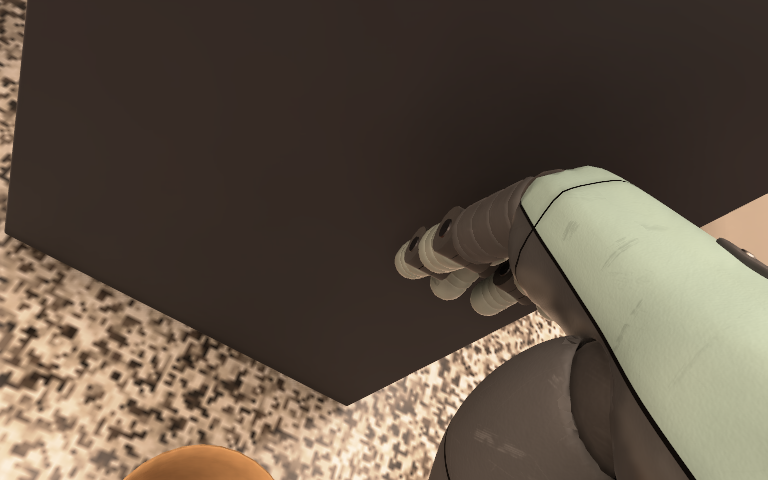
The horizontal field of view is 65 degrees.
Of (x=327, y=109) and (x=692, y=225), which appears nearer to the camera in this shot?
(x=692, y=225)

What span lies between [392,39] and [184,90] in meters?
0.09

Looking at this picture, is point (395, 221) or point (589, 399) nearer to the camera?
point (589, 399)

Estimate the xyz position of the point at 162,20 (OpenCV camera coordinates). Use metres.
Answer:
(-0.076, -0.075, 0.204)

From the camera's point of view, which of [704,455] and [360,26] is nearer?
[704,455]

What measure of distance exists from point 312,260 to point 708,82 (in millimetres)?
183

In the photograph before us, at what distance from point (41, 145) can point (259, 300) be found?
13.1cm

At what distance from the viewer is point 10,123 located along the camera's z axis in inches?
15.00

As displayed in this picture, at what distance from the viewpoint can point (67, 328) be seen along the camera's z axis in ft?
1.13

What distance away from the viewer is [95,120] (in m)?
0.25

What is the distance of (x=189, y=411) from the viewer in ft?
1.18

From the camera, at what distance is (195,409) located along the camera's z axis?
36.1 centimetres

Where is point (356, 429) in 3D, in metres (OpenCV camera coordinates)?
(-0.019, 0.130, 0.411)

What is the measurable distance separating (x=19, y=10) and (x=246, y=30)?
1.047 ft

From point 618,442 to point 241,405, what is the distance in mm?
327

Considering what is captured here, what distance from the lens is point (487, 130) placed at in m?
0.20

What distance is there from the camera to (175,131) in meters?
0.24

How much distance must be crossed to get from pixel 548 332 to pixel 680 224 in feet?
1.54

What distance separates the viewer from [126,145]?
10.23 inches

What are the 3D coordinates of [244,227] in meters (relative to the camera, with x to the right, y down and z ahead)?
(-0.066, -0.006, 0.284)

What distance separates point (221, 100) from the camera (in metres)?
0.23

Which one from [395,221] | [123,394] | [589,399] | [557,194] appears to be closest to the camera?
[589,399]

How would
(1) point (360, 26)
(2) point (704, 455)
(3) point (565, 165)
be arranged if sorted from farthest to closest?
(3) point (565, 165), (1) point (360, 26), (2) point (704, 455)
